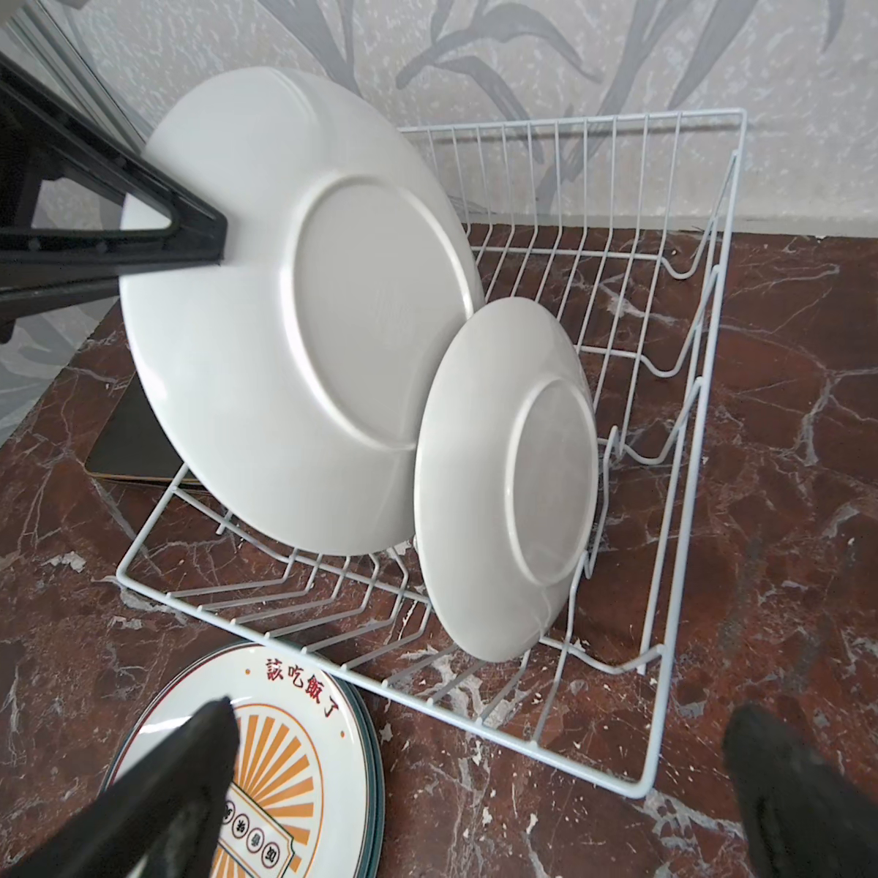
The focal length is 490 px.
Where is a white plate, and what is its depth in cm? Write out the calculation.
Location: (289, 345)
Edges: (228, 506), (353, 94)
Apparent size = √((353 - 228)² + (506 - 94)²) = 431 px
Actual size ≈ 16.7 cm
Distance from the camera = focal length · actual size / apparent size = 490 · 16.7 / 431 = 19.0 cm
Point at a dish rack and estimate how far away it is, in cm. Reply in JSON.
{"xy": [543, 181], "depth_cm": 55.3}
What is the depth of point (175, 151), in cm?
17.1
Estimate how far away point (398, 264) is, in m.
0.211
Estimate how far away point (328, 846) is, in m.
0.312
